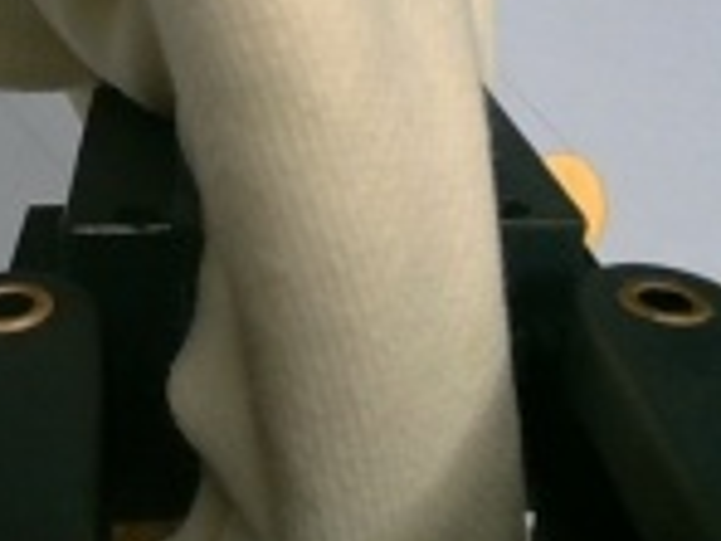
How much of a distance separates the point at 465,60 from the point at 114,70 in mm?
37

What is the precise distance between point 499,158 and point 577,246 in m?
0.013

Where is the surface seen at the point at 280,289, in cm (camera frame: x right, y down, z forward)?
(-0.6, 0.1, 7.3)

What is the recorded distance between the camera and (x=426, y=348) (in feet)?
0.248

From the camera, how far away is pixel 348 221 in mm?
74

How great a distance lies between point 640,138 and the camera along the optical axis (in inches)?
12.17

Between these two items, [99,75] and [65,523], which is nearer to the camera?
[65,523]

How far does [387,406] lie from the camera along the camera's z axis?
7.4cm

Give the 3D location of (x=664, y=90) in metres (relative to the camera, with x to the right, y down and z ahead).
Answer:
(0.088, -0.053, 0.321)

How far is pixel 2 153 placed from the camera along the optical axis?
225mm

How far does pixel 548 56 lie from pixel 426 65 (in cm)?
23.4

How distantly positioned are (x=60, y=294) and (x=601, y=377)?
0.040m

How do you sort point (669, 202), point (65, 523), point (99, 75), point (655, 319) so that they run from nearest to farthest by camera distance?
point (65, 523) < point (655, 319) < point (99, 75) < point (669, 202)

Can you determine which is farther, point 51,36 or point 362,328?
point 51,36

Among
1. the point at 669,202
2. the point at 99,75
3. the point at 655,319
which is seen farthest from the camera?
the point at 669,202

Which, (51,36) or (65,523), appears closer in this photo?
(65,523)

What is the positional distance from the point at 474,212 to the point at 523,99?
222 millimetres

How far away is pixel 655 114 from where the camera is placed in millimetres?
316

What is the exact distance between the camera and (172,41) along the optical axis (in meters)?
0.074

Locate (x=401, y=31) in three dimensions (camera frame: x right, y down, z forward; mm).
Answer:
(3, -18, 81)

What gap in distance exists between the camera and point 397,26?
0.265 ft

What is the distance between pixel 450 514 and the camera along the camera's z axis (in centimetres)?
7.6
